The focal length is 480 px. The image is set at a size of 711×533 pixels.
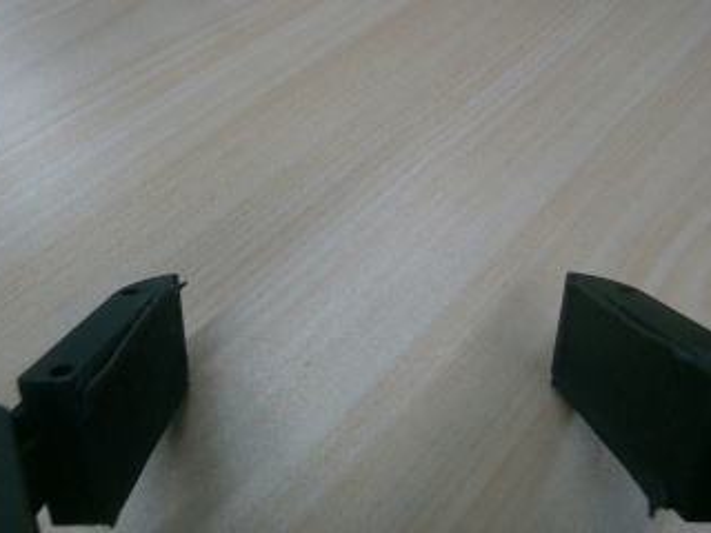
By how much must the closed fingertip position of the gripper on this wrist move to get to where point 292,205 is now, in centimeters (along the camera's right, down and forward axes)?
(-2.1, -2.3, 1.1)

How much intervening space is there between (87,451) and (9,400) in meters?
0.058

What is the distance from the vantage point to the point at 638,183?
0.134 metres

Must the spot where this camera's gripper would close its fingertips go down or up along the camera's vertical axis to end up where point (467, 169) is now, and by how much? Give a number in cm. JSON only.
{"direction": "up", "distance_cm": 3.4}

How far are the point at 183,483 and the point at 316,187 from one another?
76 millimetres

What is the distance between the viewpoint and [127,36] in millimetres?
154

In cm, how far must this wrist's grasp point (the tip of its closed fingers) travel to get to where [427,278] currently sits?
1.4

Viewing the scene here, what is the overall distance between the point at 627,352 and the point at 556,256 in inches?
2.07

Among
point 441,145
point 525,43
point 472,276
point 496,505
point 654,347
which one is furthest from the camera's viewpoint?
point 525,43

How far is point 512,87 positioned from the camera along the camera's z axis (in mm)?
150

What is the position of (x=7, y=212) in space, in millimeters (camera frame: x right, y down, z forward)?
(-89, -14, 119)

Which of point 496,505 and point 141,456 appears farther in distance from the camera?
point 496,505

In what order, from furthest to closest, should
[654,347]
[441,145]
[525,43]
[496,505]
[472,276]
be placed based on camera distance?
[525,43] > [441,145] > [472,276] > [496,505] > [654,347]

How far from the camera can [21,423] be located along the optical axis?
5.5cm

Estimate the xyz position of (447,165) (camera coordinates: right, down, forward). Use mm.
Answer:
(25, -28, 134)

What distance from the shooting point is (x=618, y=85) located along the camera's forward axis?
0.153 metres

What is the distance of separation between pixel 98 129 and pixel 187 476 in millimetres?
99

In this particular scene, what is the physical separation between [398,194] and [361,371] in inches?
1.93

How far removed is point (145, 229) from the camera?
11.9 cm

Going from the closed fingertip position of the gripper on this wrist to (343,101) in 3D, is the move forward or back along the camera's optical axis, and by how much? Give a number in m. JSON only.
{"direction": "forward", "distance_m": 0.030}

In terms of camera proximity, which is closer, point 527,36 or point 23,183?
point 23,183

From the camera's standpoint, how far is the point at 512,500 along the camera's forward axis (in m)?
0.094

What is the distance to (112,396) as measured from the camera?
2.38 inches

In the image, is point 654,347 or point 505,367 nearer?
point 654,347

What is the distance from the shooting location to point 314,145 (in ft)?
0.442

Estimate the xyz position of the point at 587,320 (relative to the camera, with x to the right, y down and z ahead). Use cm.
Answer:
(3.8, 0.9, 8.1)

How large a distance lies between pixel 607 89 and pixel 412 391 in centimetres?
11.6
